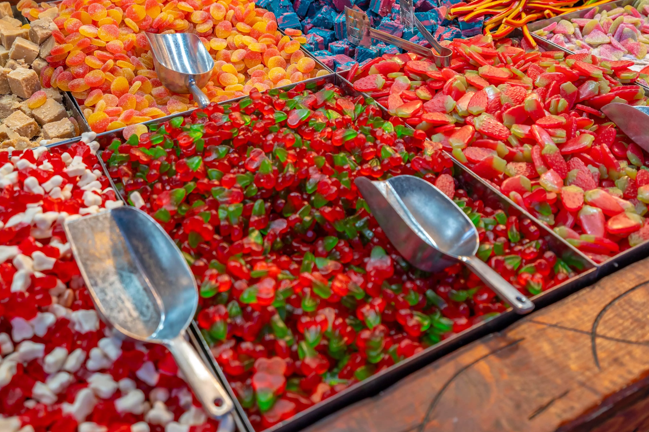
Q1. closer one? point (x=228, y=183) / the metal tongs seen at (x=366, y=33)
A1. Point (x=228, y=183).

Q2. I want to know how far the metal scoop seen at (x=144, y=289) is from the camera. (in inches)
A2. Around 24.1 inches.

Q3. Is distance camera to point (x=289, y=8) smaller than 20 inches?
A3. No.

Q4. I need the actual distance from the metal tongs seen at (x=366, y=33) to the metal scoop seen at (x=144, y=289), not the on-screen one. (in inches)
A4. Around 21.8 inches.

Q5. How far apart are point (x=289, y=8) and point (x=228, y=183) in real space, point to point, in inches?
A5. Around 19.2 inches.

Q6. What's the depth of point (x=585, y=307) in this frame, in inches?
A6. Around 24.7 inches.

